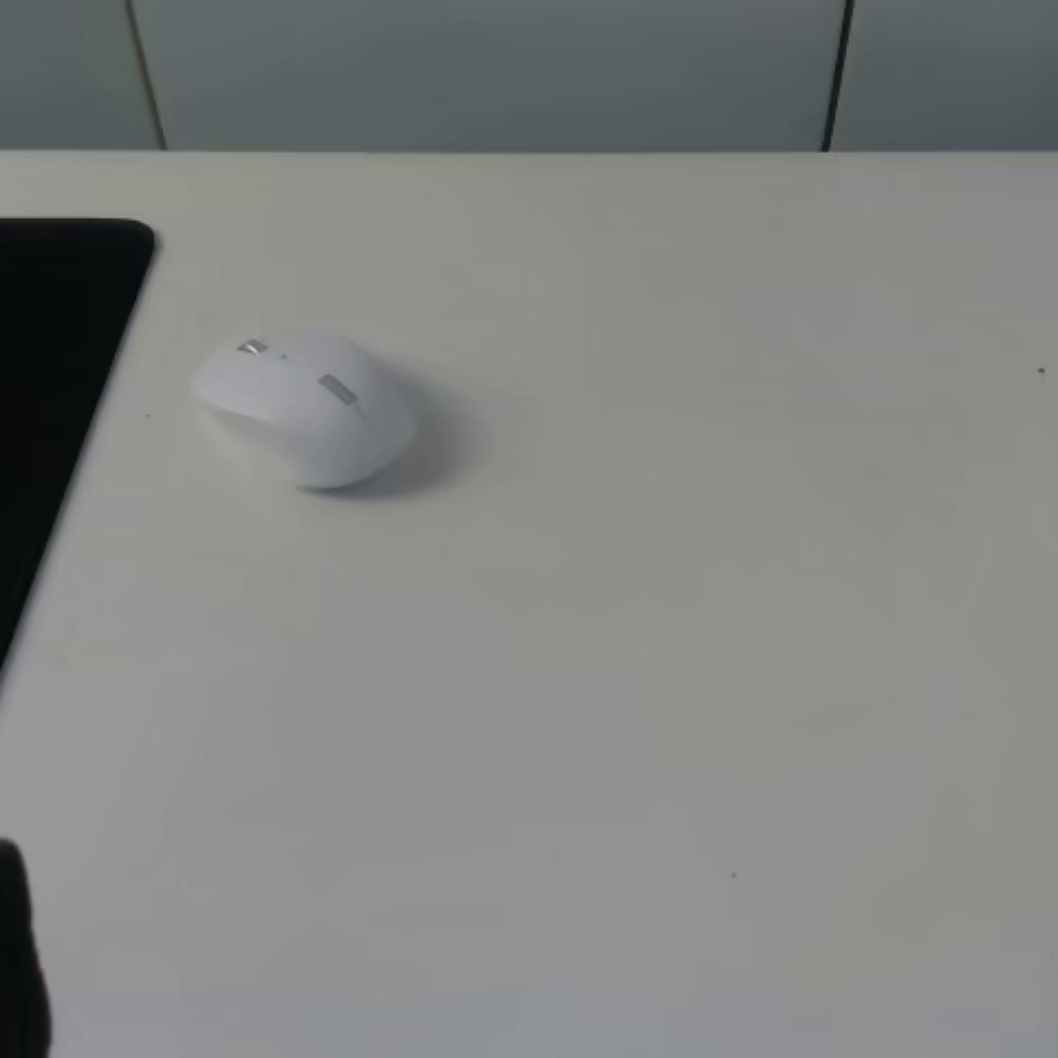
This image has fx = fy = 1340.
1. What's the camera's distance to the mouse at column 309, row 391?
19.7 in
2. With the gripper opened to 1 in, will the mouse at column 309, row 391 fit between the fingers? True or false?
false
